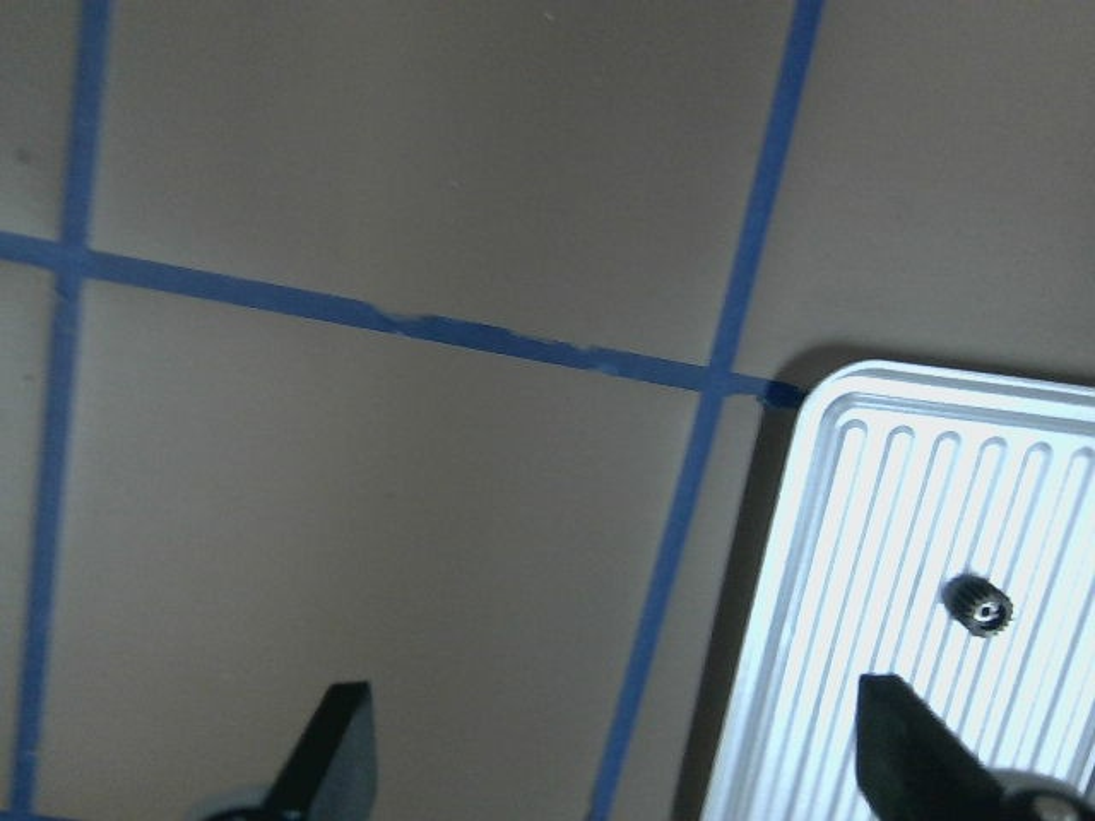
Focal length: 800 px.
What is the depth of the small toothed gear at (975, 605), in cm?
33.6
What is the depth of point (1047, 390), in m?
0.312
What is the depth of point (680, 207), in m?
0.293
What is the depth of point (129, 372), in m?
0.292
